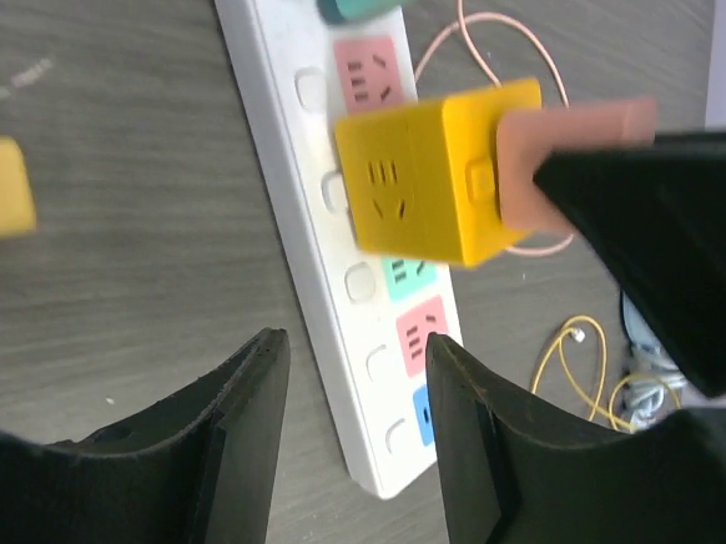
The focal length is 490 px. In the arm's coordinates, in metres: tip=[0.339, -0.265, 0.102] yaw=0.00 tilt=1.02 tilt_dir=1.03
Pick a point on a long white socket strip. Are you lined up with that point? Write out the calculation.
Long white socket strip: pixel (363, 332)
Where the gripper would land if it went straight down: (231, 314)
Error right in the picture ≈ 0.050 m
Error up in the picture ≈ -0.009 m
Picture right, in the arm's axes = (cos(yaw), sin(yaw)) = (cos(0.00), sin(0.00)) = (1.000, 0.000)
Picture up, in the arm's axes = (-sin(yaw), cos(yaw)) = (0.000, 1.000)
Move = error right * picture right + error up * picture up = 0.050 * (1.000, 0.000) + (-0.009) * (0.000, 1.000) = (0.050, -0.009) m
New position = tip + move = (0.339, -0.265) + (0.050, -0.009) = (0.389, -0.274) m
Length of the move = sqrt(0.050^2 + (-0.009)^2) = 0.051 m
Lined up (within 0.02 m)? 0.051 >= 0.02, so no
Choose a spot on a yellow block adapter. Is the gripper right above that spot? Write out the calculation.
Yellow block adapter: pixel (419, 160)
Where the gripper would land if it went straight down: (231, 314)
Error right in the picture ≈ 0.031 m
Error up in the picture ≈ 0.059 m
Picture right, in the arm's axes = (cos(yaw), sin(yaw)) = (cos(0.00), sin(0.00)) = (1.000, 0.000)
Picture up, in the arm's axes = (-sin(yaw), cos(yaw)) = (0.000, 1.000)
Move = error right * picture right + error up * picture up = 0.031 * (1.000, 0.000) + 0.059 * (0.000, 1.000) = (0.031, 0.059) m
New position = tip + move = (0.339, -0.265) + (0.031, 0.059) = (0.370, -0.206) m
Length of the move = sqrt(0.031^2 + 0.059^2) = 0.067 m
Lined up (within 0.02 m)? 0.067 >= 0.02, so no
